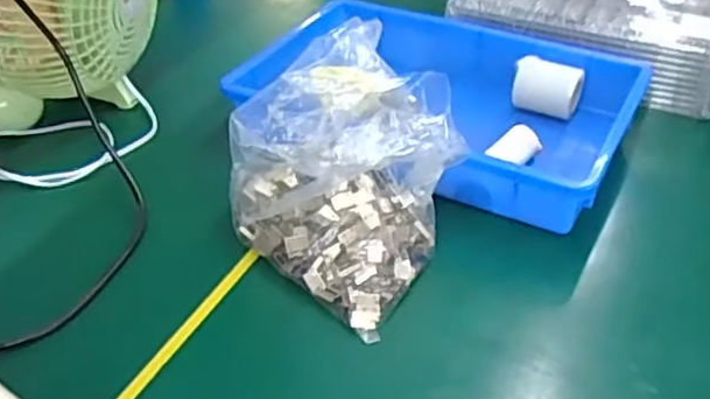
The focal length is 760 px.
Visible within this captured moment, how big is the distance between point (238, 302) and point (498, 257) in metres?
0.225

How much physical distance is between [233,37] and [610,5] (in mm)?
615

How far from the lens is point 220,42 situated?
3.942ft

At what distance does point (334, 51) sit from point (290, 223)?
0.205 meters

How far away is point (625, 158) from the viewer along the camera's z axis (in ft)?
2.587

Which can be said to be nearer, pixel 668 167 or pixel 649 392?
pixel 649 392

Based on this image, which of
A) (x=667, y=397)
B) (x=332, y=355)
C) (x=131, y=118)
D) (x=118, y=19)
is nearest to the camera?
(x=667, y=397)

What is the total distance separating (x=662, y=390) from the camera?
530mm

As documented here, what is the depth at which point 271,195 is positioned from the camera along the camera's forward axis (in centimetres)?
64.8

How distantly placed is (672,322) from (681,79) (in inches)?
12.53

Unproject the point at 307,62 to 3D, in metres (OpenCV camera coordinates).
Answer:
(-0.047, -0.134, 0.743)

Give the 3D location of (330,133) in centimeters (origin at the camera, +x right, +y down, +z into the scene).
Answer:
(-1.9, -5.2, 59.9)

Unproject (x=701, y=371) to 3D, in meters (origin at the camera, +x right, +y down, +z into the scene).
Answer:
(0.241, 0.120, 0.530)

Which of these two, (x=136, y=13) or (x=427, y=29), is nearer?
(x=136, y=13)

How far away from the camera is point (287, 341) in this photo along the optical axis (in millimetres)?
596

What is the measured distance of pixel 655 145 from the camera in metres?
0.801

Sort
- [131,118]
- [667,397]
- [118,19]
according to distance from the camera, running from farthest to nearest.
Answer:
[131,118], [118,19], [667,397]

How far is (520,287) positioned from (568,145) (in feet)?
0.656

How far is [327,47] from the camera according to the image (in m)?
0.762

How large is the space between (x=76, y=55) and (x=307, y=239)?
0.296 metres

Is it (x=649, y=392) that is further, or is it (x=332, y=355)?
(x=332, y=355)

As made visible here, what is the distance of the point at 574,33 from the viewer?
0.808 metres

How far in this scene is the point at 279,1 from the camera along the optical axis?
1.313 m
